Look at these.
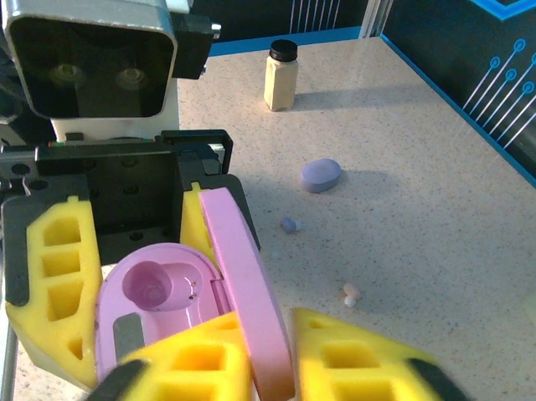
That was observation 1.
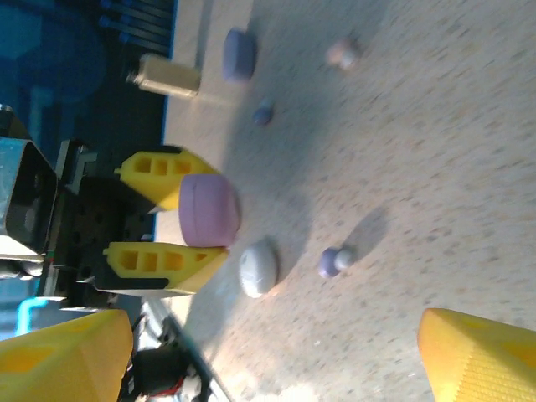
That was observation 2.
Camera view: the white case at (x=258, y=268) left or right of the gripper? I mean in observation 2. left
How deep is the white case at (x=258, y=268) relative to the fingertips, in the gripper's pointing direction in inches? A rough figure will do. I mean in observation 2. approx. 7 in
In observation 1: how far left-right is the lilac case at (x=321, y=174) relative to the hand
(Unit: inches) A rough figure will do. 3 in to the right
